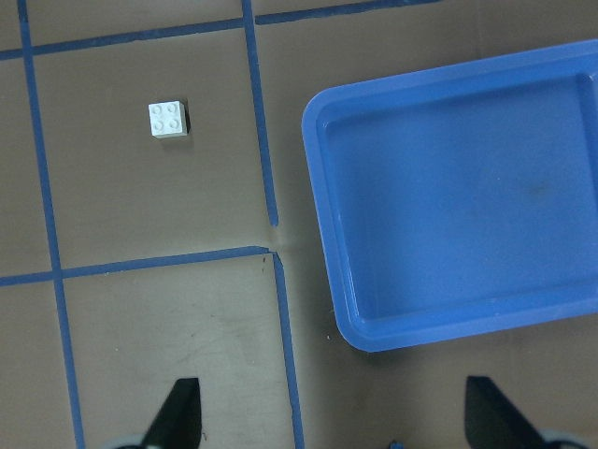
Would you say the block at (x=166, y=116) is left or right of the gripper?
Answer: Left
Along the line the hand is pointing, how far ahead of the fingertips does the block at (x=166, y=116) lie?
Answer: 30.0 cm
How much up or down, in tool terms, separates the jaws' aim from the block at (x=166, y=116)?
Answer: Up by 13.7 cm
